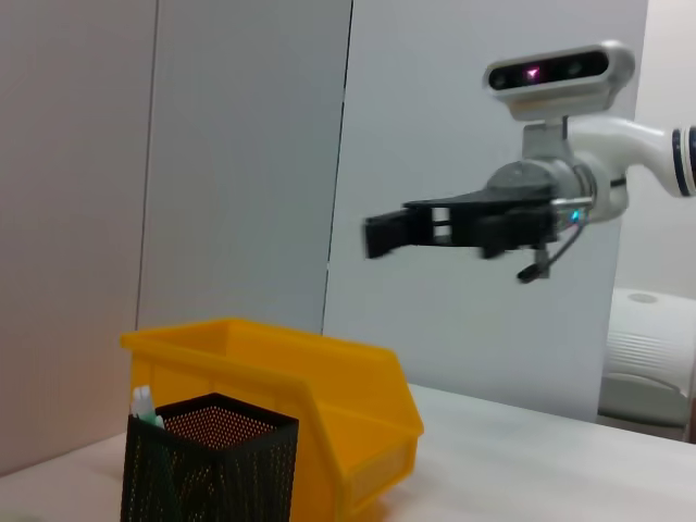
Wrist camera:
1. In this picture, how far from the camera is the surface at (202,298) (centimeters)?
73.9 centimetres
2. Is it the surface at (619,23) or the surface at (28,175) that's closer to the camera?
The surface at (28,175)
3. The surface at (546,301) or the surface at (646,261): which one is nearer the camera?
The surface at (546,301)
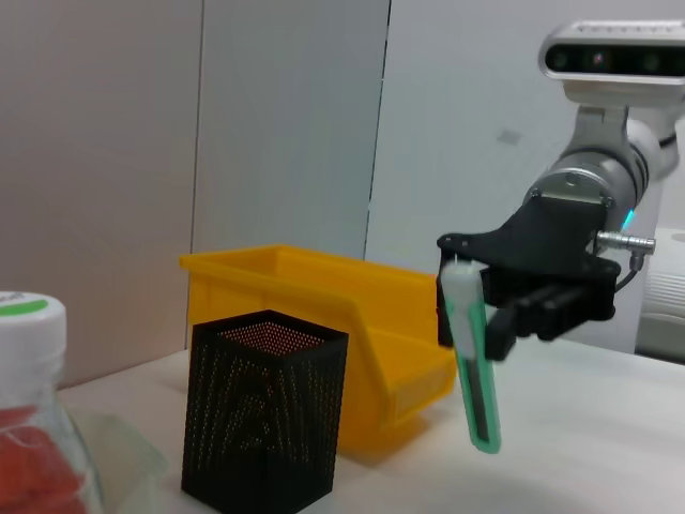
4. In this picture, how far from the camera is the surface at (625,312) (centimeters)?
88.7 centimetres
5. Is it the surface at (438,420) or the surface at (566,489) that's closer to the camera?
The surface at (566,489)
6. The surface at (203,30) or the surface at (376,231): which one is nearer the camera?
The surface at (203,30)
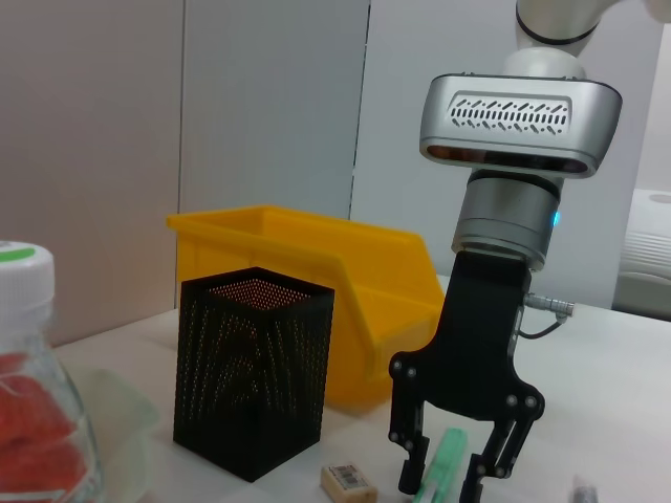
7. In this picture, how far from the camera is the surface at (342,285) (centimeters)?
46.9 centimetres
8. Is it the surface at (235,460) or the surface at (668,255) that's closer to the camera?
The surface at (235,460)
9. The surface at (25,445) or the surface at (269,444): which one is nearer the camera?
The surface at (25,445)
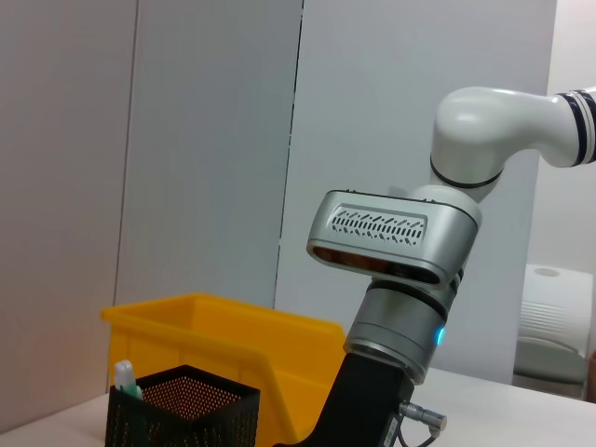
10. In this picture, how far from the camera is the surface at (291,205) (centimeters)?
98.9 centimetres
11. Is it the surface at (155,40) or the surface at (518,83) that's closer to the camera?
The surface at (155,40)
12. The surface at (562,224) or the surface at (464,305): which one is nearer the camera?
The surface at (464,305)
